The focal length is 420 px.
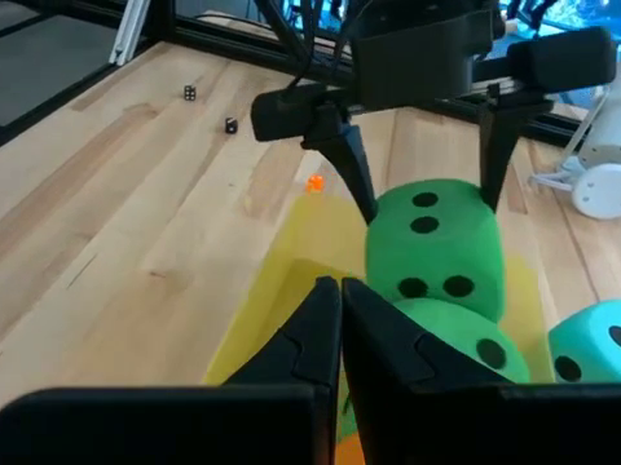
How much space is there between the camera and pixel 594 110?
19.96 inches

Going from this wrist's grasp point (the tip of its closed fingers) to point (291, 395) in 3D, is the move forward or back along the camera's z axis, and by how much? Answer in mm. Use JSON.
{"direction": "back", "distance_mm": 74}

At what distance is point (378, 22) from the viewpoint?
21.2cm

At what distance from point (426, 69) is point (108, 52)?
1.947 ft

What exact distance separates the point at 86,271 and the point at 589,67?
13.40 inches

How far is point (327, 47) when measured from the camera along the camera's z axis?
26.33 inches

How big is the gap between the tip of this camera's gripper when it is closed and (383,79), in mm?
147

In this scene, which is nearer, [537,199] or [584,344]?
[584,344]

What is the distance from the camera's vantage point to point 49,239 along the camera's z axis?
1.081ft

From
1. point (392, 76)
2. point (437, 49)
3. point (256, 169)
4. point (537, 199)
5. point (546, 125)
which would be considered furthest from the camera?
point (546, 125)

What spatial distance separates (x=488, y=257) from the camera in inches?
9.06

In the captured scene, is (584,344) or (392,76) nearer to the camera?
(392,76)

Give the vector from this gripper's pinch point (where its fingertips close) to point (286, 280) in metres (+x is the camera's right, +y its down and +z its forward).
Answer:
(-0.028, 0.021, 0.232)

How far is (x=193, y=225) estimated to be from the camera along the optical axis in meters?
0.37

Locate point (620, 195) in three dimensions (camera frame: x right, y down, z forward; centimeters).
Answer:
(34.9, -4.1, 47.6)

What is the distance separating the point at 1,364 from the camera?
25.4 cm

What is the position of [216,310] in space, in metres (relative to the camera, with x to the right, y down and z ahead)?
(-0.069, 0.058, 0.312)

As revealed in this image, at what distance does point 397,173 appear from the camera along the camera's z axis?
0.49m

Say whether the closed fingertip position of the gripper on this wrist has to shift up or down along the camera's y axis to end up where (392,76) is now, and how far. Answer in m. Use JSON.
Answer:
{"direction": "up", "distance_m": 0.097}

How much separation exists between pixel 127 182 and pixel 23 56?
2.21 meters

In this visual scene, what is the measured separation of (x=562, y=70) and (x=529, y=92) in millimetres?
19

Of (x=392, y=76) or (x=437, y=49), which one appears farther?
(x=392, y=76)

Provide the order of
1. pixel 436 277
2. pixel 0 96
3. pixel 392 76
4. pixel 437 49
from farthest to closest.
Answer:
pixel 0 96 > pixel 436 277 > pixel 392 76 > pixel 437 49

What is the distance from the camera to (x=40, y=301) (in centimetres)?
28.9

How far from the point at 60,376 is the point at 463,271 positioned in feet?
0.81

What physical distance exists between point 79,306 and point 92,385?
0.06 metres

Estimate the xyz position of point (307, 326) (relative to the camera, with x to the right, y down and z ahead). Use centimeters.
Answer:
(-0.1, 1.7, 7.7)
